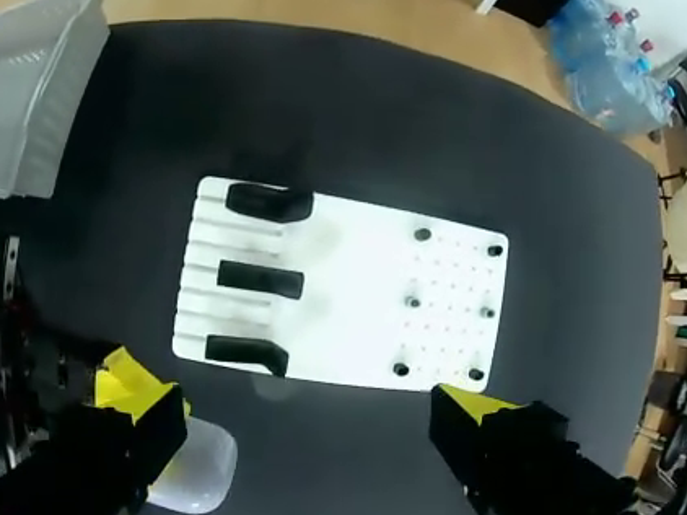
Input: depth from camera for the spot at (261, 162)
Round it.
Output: ~29 centimeters.
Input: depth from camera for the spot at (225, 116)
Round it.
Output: ~29 centimeters.
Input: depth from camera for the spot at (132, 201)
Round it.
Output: ~27 centimeters.
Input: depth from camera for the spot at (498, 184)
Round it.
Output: ~33 centimeters.
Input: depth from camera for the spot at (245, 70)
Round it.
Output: ~29 centimeters.
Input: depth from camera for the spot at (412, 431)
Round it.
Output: ~30 centimeters.
